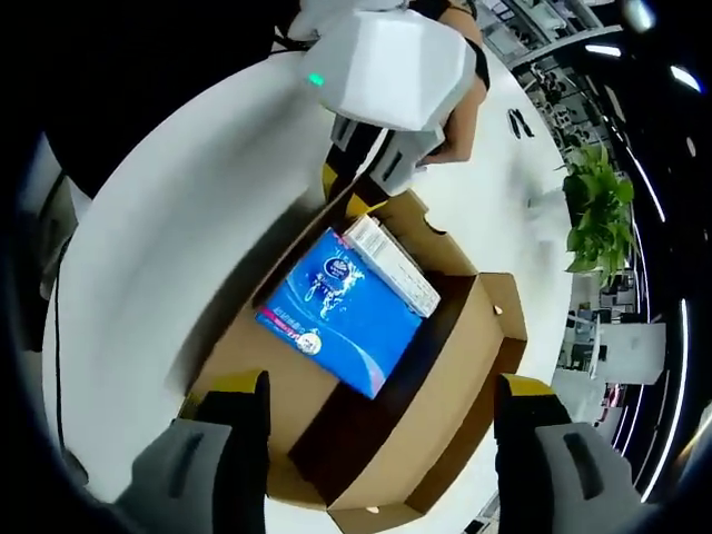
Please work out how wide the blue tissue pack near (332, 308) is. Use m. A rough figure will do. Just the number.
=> 0.09
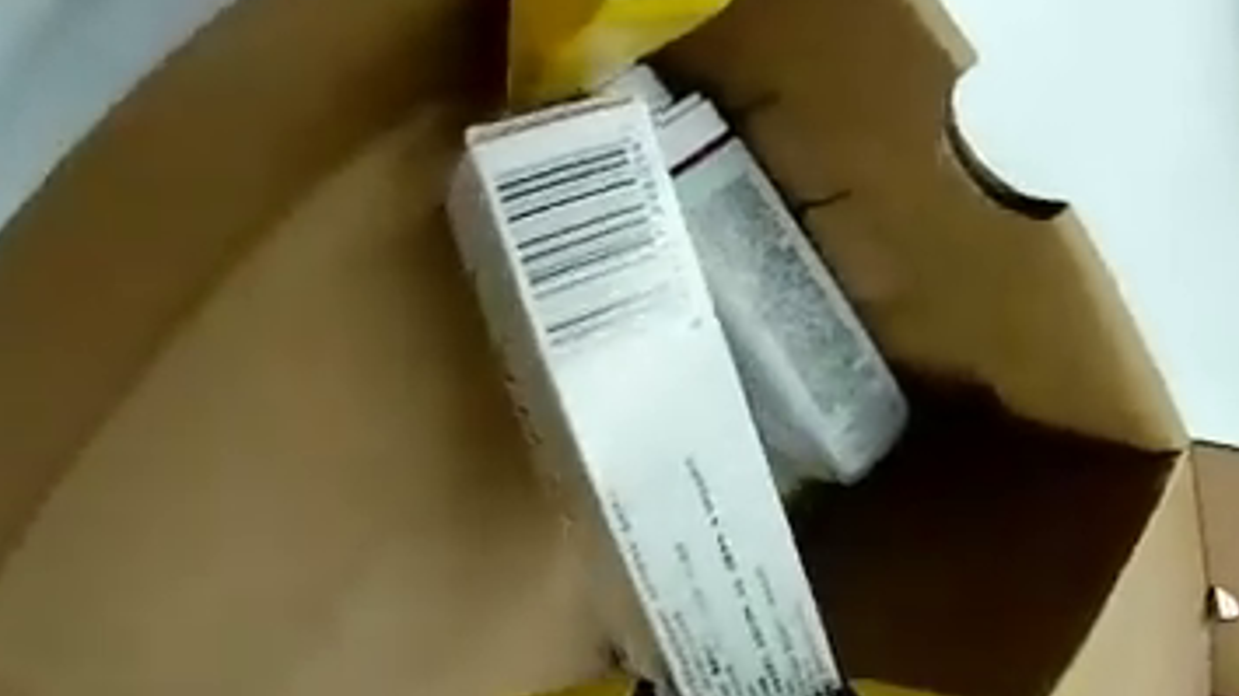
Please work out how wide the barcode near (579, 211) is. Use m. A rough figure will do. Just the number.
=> 0.02
